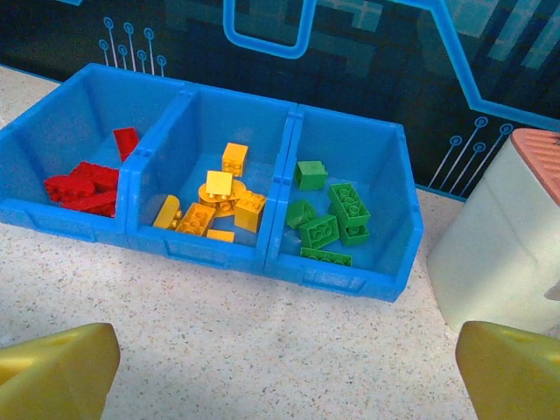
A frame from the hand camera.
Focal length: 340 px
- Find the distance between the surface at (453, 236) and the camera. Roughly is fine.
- 40 cm from the camera.
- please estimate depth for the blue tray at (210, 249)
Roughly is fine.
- The depth is 37 cm.
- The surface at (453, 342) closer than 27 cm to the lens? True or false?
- false
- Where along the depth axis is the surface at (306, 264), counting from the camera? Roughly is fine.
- I'd estimate 37 cm.
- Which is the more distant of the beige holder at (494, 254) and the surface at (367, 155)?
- The surface at (367, 155) is the more distant one.
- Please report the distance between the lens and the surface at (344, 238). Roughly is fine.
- The camera is 45 cm from the surface at (344, 238).
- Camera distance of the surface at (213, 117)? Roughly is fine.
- 51 cm or so.
